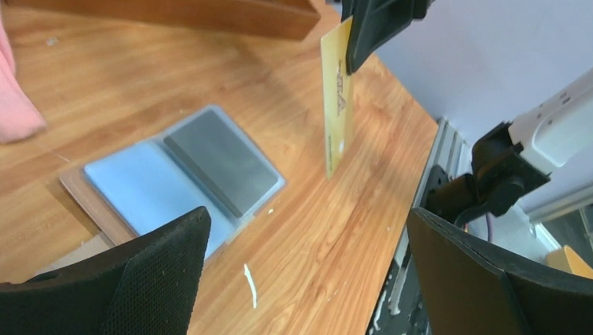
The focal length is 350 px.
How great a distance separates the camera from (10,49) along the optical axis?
0.250m

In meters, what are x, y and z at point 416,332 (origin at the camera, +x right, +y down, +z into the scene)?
(0.122, 0.168, 0.342)

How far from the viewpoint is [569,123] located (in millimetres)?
339

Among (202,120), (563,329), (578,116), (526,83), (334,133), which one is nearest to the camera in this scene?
(563,329)

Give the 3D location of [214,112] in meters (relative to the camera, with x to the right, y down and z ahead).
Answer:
(-0.071, -0.048, 0.303)

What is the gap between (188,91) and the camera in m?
0.329

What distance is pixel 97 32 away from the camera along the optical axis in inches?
11.89

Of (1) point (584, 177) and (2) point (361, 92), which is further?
(1) point (584, 177)

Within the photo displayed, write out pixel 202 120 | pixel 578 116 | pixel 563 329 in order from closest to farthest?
pixel 563 329
pixel 202 120
pixel 578 116

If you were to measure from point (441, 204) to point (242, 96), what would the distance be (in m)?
0.300

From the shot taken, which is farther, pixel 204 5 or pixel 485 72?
pixel 485 72

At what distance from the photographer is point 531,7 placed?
576 mm

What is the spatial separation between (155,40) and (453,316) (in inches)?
13.57

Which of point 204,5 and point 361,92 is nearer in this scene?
point 204,5

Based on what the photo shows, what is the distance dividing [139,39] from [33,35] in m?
0.083

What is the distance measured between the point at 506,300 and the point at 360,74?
1.807ft

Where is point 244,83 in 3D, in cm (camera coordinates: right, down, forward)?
(-5.7, -9.3, 38.4)

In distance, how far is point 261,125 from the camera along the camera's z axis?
1.197 feet

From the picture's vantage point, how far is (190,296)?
0.125m

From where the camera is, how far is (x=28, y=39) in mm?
261

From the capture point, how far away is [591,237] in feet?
13.023

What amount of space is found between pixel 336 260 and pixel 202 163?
0.155 m

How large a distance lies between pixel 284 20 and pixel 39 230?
359 mm
